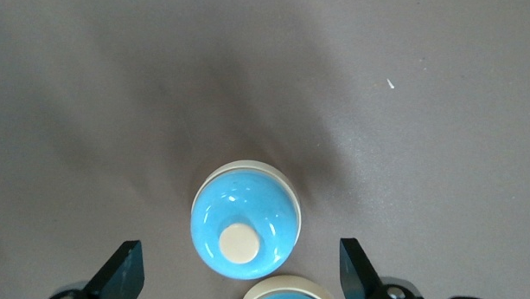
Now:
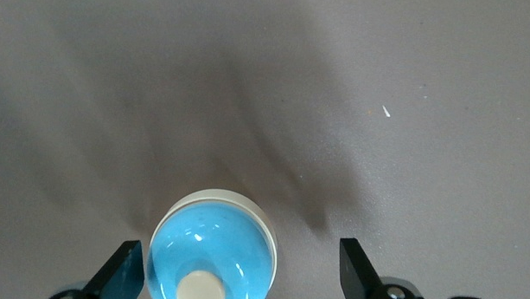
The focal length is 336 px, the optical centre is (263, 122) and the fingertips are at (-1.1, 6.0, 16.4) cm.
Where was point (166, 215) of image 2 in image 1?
[204, 183]
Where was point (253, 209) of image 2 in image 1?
[278, 175]
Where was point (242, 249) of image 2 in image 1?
[272, 207]
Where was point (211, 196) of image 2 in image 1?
[242, 165]
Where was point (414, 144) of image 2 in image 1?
[417, 111]
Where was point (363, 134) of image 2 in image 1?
[371, 105]
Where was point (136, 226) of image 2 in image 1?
[176, 195]
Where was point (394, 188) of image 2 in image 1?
[401, 151]
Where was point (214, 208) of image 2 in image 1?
[246, 174]
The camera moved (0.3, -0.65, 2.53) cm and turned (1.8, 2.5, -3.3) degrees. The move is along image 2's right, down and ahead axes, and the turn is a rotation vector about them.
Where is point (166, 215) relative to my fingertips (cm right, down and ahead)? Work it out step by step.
Match in image 1: (204, 183)
Lens distortion: small
Without the rotation = (204, 183) rotated by (-1.8, -2.5, 3.3) degrees = (185, 191)
Parallax in y = 191 - 215 = -24 px
Pixels from centre = 191 - 122 = 69 px
Depth = (focal length · move down - pixels from centre · move ahead) / parallax = (336 · (-0.65) - 69 · 2.53) / (-24) = (-218.4 - 174.57) / (-24) = -392.97 / (-24) = 16.4 cm
Right of the camera = (x - centre x) · depth / focal length = (166 - 263) · 16.4 / 336 = -4.7 cm
Down from the camera = (y - centre y) · depth / focal length = (215 - 122) · 16.4 / 336 = 4.5 cm
Offset = (right, down, depth) - fingertips = (-4.7, 4.5, 16.4) - (-1.1, 6.0, 16.4) = (-3.6, -1.5, 0.0) cm
Between the fingers? maybe
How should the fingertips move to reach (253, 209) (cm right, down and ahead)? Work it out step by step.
Match in image 1: (278, 175)
Lens distortion: small
Without the rotation = (278, 175) rotated by (-1.8, -2.5, 3.3) degrees = (260, 186)
Parallax in y = 186 - 209 = -23 px
Pixels from centre = 186 - 122 = 64 px
Depth = (focal length · move down - pixels from centre · move ahead) / parallax = (336 · (-0.65) - 64 · 2.53) / (-23) = (-218.4 - 161.92) / (-23) = -380.32 / (-23) = 16.5 cm
Right of the camera = (x - centre x) · depth / focal length = (253 - 263) · 16.5 / 336 = -0.5 cm
Down from the camera = (y - centre y) · depth / focal length = (209 - 122) · 16.5 / 336 = 4.3 cm
Offset = (right, down, depth) - fingertips = (-0.5, 4.3, 16.5) - (-1.1, 6.0, 16.4) = (0.6, -1.7, 0.1) cm
Between the fingers? maybe
